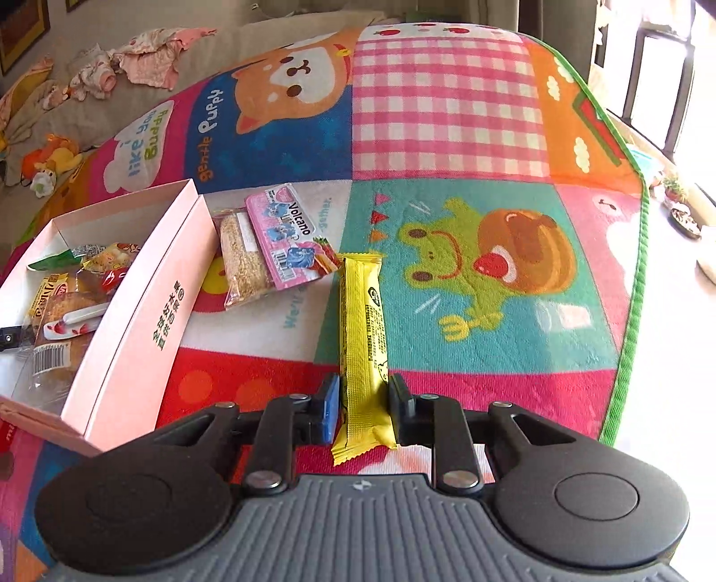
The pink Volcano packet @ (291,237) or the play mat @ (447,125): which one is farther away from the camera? The play mat
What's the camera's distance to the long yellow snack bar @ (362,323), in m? 0.141 m
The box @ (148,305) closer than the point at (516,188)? Yes
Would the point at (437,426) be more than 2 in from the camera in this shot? Yes
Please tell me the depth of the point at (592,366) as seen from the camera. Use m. 0.172 m
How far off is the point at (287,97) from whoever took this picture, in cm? 30.5 cm
